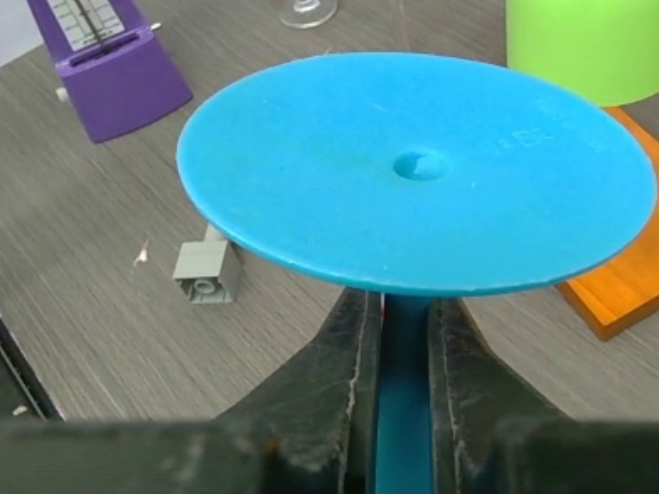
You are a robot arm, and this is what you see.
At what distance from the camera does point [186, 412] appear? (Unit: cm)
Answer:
I'd estimate 46.5 centimeters.
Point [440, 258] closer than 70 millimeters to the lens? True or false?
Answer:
False.
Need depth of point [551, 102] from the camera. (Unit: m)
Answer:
The depth is 0.131 meters.
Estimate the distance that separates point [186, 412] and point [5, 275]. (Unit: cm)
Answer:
It comes to 20.1 centimeters.
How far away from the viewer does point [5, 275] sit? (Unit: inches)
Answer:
22.5 inches.
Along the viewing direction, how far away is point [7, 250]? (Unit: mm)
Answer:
The camera is 587 millimeters from point [7, 250].
